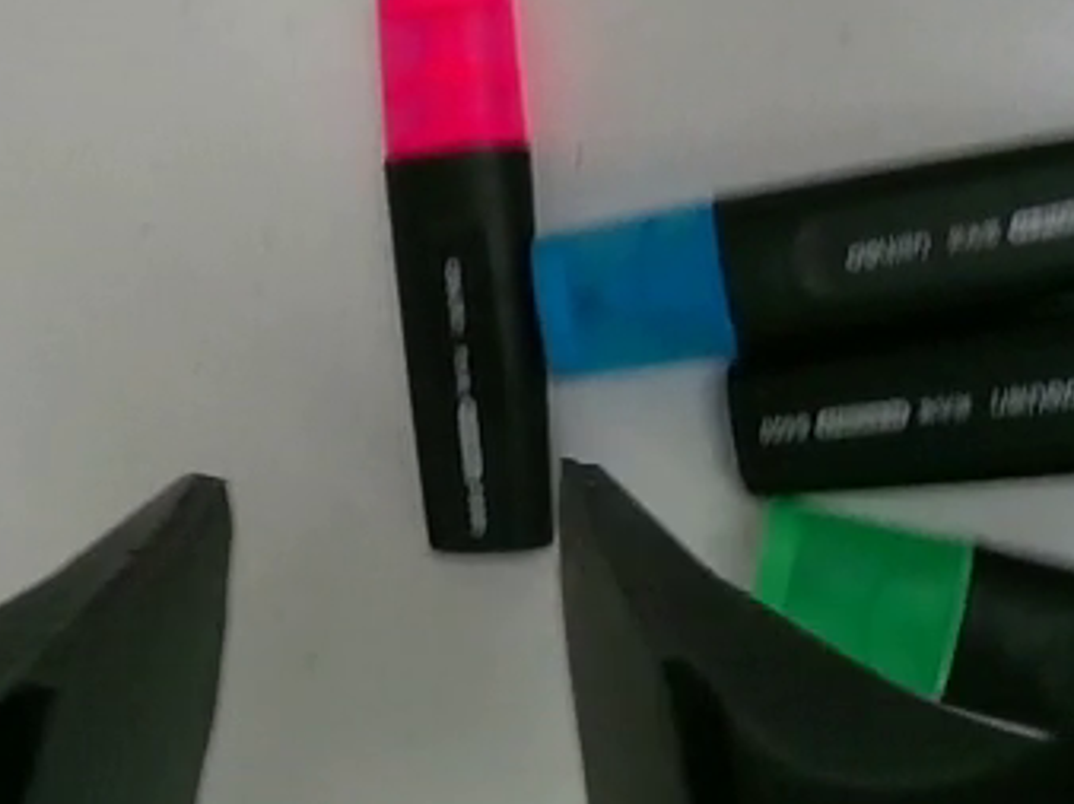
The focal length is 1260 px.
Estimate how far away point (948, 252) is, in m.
0.19
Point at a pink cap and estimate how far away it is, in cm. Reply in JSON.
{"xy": [449, 23], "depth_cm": 22.3}
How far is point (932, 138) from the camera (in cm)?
20.7
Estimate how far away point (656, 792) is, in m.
0.08
